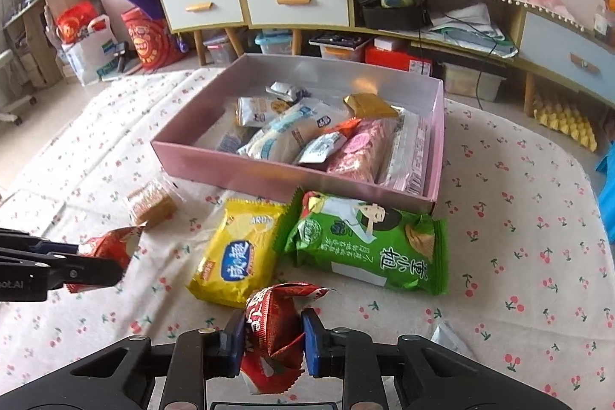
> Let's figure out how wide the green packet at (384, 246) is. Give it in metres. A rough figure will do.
About 0.05 metres.
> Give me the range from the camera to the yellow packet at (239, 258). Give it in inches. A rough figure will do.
About 9 inches.
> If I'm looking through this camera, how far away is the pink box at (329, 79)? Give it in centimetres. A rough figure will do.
About 35 centimetres.
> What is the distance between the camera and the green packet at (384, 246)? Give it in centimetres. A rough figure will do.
About 19 centimetres.
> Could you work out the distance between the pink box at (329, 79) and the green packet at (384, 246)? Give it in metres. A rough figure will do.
About 0.26 metres.
